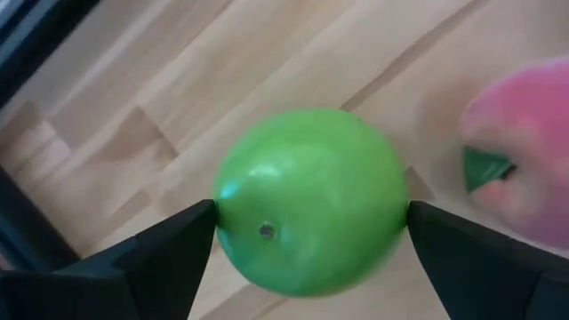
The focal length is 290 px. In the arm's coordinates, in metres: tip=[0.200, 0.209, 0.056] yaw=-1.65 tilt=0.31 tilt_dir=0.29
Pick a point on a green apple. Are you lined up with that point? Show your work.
Green apple: pixel (310, 200)
Spot straight below the gripper: (313, 212)
Error right in the picture: about 0.000 m
Error up in the picture: about 0.008 m
Picture right, in the arm's axes = (cos(yaw), sin(yaw)) = (cos(-1.65), sin(-1.65)) = (-0.079, -0.997)
Picture up, in the arm's axes = (-sin(yaw), cos(yaw)) = (0.997, -0.079)
Move = error right * picture right + error up * picture up = 0.000 * (-0.079, -0.997) + 0.008 * (0.997, -0.079) = (0.008, -0.001) m
New position = tip + move = (0.200, 0.209) + (0.008, -0.001) = (0.208, 0.208) m
Length of the move = sqrt(0.008^2 + (-0.001)^2) = 0.008 m
Lined up (within 0.02 m)? 0.008 < 0.02, so yes
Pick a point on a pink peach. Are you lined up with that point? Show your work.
Pink peach: pixel (524, 169)
Spot straight below the gripper: (313, 212)
Error right in the picture: about 0.082 m
Error up in the picture: about 0.016 m
Picture right, in the arm's axes = (cos(yaw), sin(yaw)) = (cos(-1.65), sin(-1.65)) = (-0.079, -0.997)
Picture up, in the arm's axes = (-sin(yaw), cos(yaw)) = (0.997, -0.079)
Move = error right * picture right + error up * picture up = 0.082 * (-0.079, -0.997) + 0.016 * (0.997, -0.079) = (0.009, -0.083) m
New position = tip + move = (0.200, 0.209) + (0.009, -0.083) = (0.209, 0.126) m
Length of the move = sqrt(0.009^2 + (-0.083)^2) = 0.083 m
Lined up (within 0.02 m)? 0.083 >= 0.02, so no
